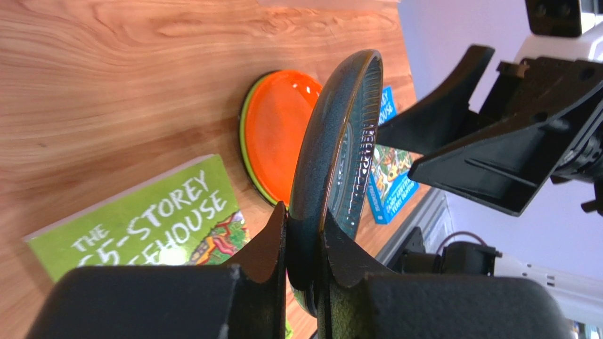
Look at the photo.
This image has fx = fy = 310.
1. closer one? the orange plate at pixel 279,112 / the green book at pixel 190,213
The green book
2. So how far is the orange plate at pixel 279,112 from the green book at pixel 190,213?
~14.8 cm
